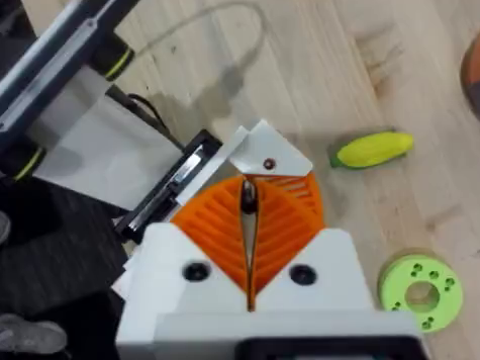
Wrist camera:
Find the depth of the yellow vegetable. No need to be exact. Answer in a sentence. Its depth is about 405 mm.
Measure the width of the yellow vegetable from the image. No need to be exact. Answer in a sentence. I'd estimate 35 mm.
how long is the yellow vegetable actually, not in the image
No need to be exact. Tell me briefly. Maybe 91 mm.
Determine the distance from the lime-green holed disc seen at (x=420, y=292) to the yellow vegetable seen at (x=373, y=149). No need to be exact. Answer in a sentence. That's roughly 186 mm.
